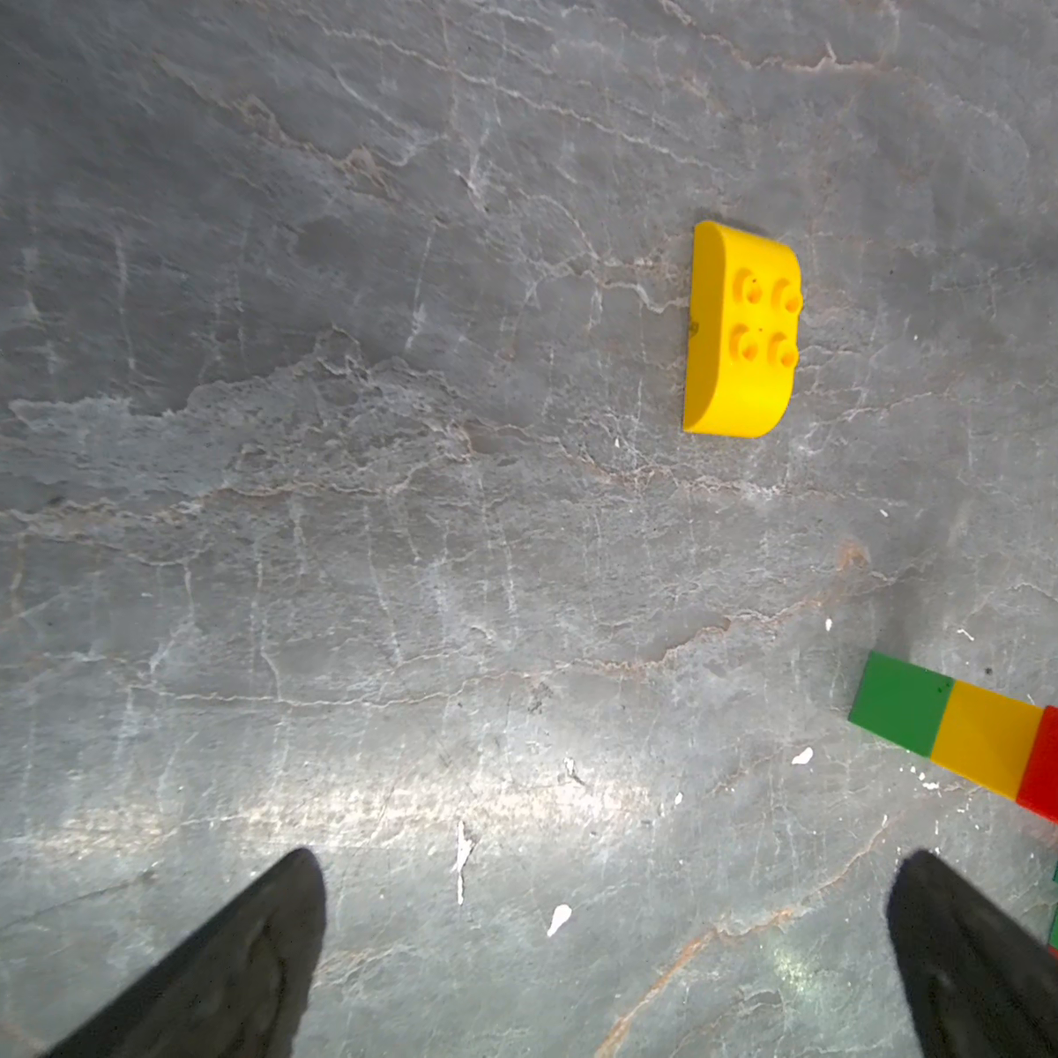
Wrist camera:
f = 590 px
the yellow rounded brick seen at 744,328_width:
36mm
lens-to-yellow rounded brick seen at 744,328 distance:
185mm
